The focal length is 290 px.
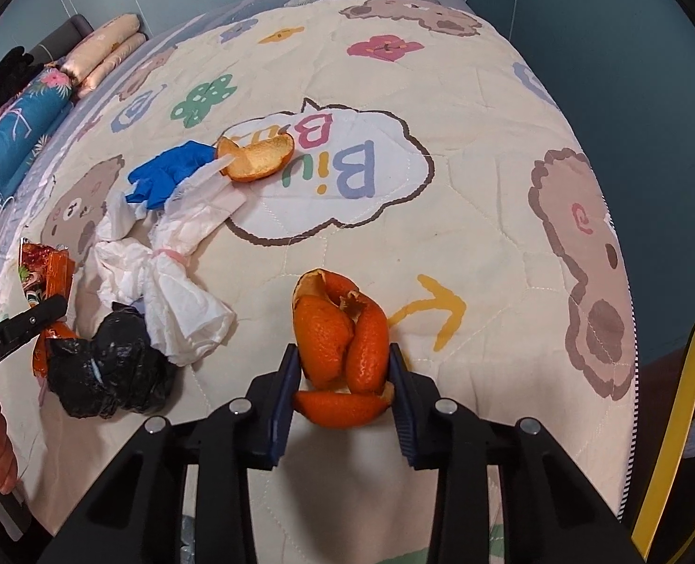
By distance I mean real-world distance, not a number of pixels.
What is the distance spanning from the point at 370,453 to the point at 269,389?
65mm

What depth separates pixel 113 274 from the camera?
0.579ft

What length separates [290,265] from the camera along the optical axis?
16.8 centimetres

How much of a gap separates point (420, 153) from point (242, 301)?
0.151 m

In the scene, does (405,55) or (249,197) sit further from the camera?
(405,55)

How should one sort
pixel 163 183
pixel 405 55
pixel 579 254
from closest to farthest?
pixel 579 254
pixel 163 183
pixel 405 55

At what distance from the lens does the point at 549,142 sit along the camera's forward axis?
174mm

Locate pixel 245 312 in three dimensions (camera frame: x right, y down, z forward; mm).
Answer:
(-60, 18, 161)

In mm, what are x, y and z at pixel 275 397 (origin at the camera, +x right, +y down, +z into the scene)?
(-22, 35, 81)

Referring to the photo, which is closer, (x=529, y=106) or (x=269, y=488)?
(x=269, y=488)

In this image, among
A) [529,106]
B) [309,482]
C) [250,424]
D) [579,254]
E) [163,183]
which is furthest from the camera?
[529,106]

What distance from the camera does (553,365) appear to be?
0.115 meters

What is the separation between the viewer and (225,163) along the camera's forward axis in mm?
167

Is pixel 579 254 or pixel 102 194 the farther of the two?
pixel 102 194

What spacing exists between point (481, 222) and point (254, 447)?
0.513 ft

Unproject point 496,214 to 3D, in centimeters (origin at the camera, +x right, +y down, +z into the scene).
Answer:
(9.0, -4.0, 15.3)

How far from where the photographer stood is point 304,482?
0.114 m

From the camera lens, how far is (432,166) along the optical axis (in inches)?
6.83

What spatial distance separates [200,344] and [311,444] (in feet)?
0.270

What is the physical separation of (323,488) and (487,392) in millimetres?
90

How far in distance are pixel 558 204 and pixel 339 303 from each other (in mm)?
159

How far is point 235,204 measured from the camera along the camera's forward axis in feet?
0.628

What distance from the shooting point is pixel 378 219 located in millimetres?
166
